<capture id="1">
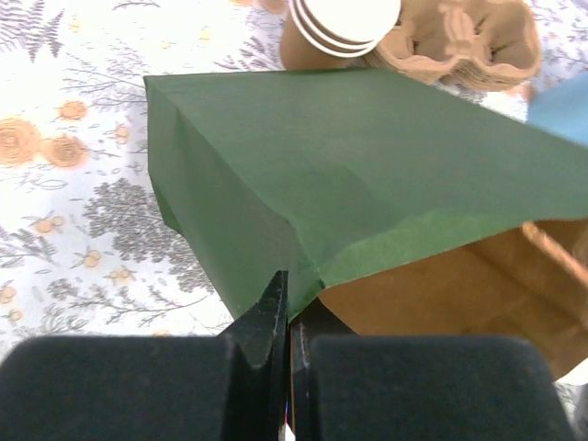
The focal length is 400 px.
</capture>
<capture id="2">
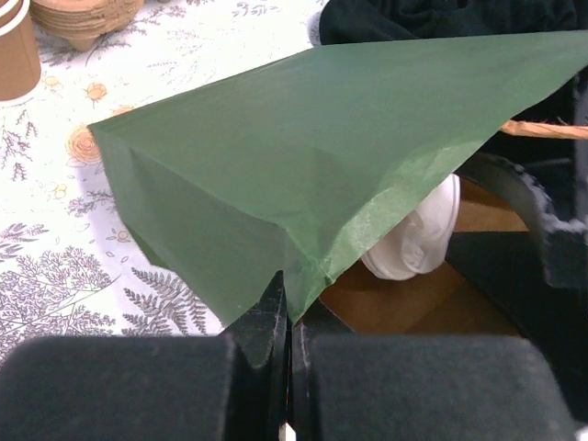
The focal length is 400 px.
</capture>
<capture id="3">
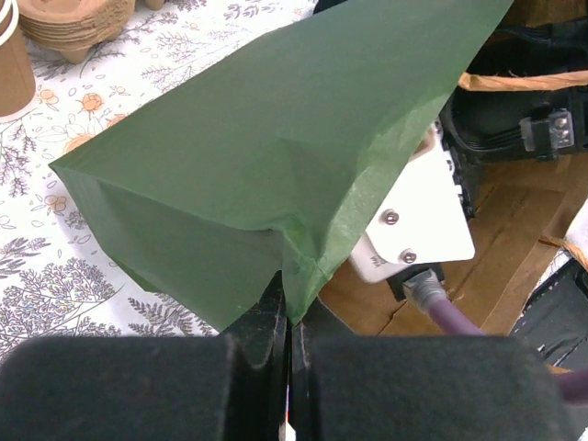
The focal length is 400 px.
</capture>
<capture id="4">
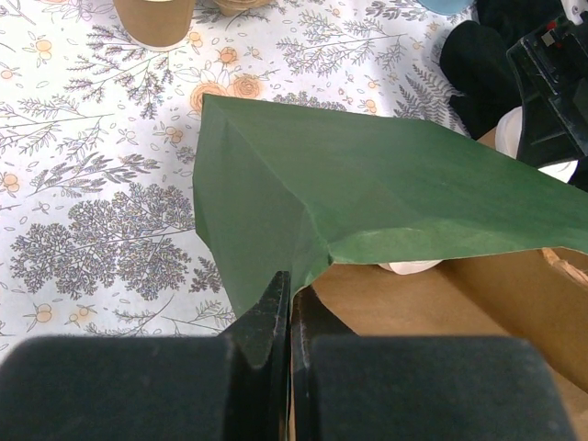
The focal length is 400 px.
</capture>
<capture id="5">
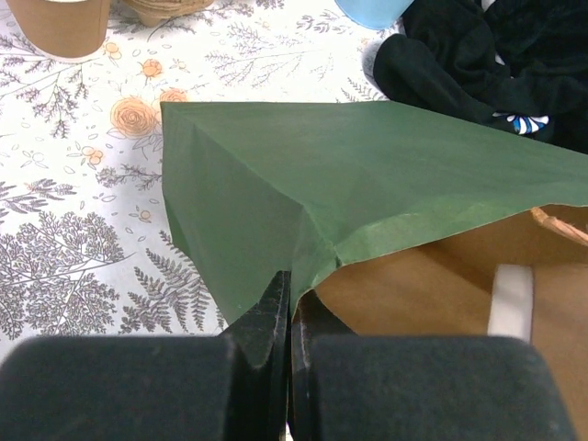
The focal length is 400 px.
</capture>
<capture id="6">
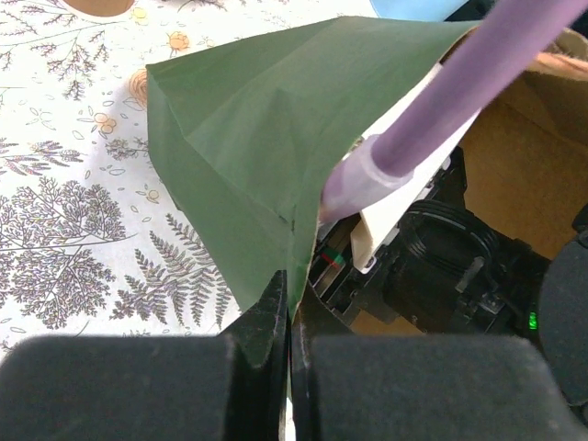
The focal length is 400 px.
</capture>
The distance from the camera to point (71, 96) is 30.7 centimeters.
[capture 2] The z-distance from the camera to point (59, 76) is 37.1 centimeters.
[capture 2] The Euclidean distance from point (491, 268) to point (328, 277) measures 14.6 centimeters.
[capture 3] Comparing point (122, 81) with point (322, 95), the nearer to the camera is point (322, 95).
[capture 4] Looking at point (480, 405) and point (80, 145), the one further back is point (80, 145).
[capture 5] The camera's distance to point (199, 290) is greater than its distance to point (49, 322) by 4.8 centimeters.
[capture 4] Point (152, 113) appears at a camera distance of 38.4 centimeters.
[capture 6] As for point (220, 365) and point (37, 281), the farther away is point (37, 281).
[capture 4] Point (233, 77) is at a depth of 41.3 centimeters.
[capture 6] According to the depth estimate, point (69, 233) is 28.6 centimeters from the camera.
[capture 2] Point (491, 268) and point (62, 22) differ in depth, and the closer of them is point (491, 268).
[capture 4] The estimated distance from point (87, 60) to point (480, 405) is 43.9 centimeters.
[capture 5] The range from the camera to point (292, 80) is 44.2 centimeters.
